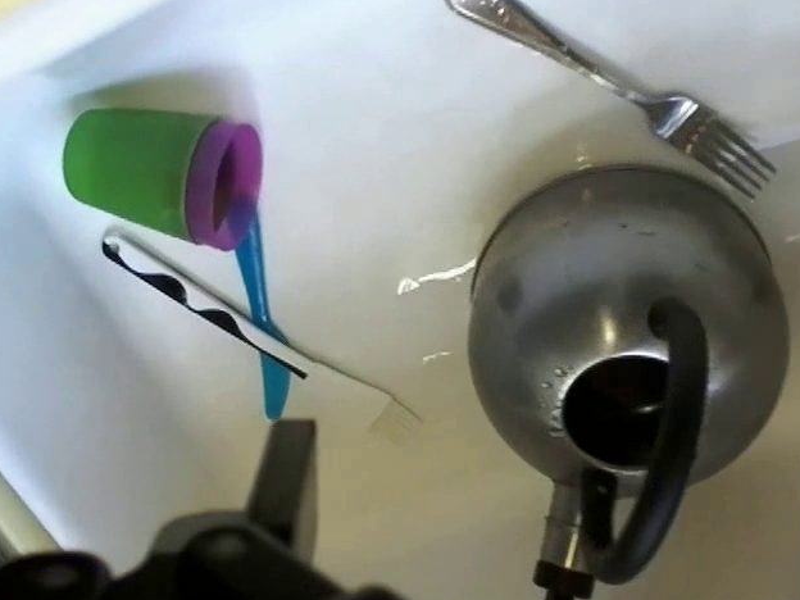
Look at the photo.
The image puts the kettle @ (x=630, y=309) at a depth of 19.4 inches.
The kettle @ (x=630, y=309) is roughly 6.7 inches across.
